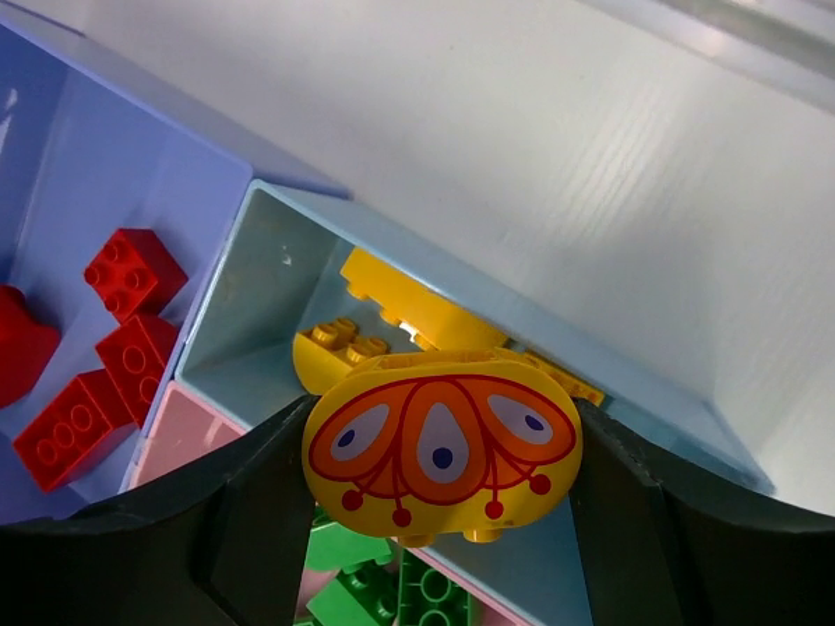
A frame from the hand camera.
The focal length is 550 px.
Q: After a horizontal flip of the image, would the red lego near (134, 275) sit on the left side of the green studded plastic brick near (436, 611)?
A: no
Q: Where should a robot be, right or left of the red lego near (134, 275), to push it away from the side edge of the picture it's nearest?
A: left
Q: Which of the green studded plastic brick near (436, 611) or the yellow lego near (429, 443) would a ball rolled straight from the camera at constant speed take longer to hit, if aimed at each in turn?
A: the green studded plastic brick
